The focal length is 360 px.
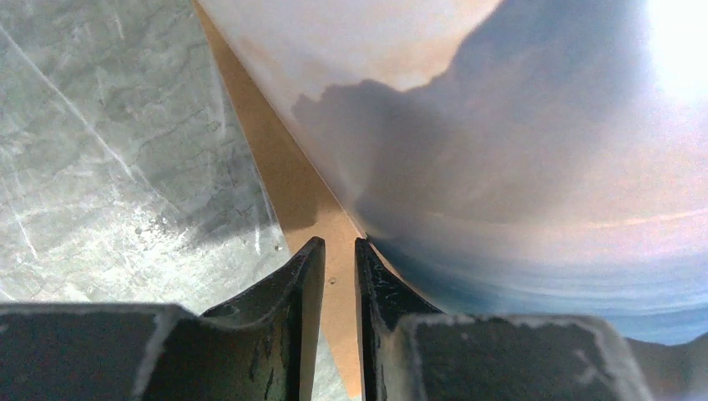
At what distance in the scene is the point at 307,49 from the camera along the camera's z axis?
0.405 ft

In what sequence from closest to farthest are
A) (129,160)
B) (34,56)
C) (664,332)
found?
(34,56)
(129,160)
(664,332)

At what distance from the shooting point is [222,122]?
0.427 feet

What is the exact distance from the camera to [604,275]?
14.1cm

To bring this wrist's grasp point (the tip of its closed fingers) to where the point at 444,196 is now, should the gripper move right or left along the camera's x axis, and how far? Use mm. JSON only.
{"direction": "right", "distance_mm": 41}

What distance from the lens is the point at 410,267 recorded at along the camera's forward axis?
152 millimetres

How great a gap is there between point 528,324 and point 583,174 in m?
0.118

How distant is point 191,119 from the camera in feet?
0.410

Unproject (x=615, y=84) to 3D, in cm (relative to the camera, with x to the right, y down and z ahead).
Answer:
(8.5, -3.8, 11.5)

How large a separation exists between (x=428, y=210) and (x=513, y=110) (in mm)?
46

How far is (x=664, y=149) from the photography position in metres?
0.121

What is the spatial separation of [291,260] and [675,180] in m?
0.135

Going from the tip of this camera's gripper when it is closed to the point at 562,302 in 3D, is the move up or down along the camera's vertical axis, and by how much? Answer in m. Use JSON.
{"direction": "down", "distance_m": 0.023}

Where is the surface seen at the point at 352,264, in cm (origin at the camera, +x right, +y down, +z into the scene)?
(0.0, 3.1, 18.5)

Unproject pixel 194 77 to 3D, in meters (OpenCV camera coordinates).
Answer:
(-0.053, -0.042, 0.120)

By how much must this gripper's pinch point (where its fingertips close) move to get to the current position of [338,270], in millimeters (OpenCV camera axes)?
(-1, 17, 33)

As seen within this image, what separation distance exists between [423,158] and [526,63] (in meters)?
0.044

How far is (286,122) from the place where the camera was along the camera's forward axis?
137 mm

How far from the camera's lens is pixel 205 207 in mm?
141

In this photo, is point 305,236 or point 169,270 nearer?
point 169,270

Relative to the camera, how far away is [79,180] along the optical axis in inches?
4.63

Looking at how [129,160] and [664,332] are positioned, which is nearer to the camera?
[129,160]

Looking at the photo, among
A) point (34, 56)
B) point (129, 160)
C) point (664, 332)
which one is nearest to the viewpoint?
point (34, 56)

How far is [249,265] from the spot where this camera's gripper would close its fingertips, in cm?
4.3

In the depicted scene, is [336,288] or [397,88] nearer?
[397,88]

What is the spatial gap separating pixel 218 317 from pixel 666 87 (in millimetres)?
147

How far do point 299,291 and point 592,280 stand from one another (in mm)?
121
